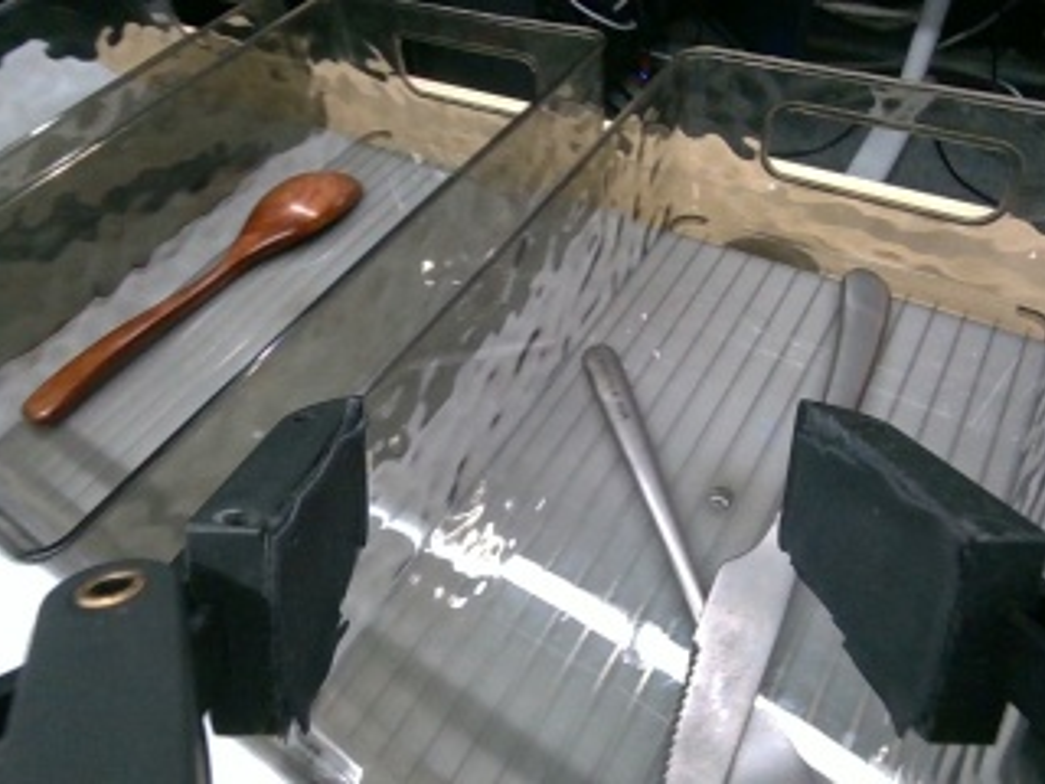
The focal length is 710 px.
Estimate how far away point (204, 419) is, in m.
0.183
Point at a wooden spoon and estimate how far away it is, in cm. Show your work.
Location: (197, 295)
Edge pixels: (25, 406), (348, 173)
Apparent size = √((348 − 25)² + (406 − 173)²) = 398 px
True size ≈ 17.6 cm
Distance from the camera = focal length × true size / apparent size = 710 × 17.6 / 398 = 31.4 cm
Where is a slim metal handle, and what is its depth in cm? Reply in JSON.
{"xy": [641, 468], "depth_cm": 23.3}
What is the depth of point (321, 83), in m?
0.376
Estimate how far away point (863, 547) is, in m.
0.082
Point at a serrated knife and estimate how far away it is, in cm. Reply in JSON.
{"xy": [720, 651], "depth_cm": 19.8}
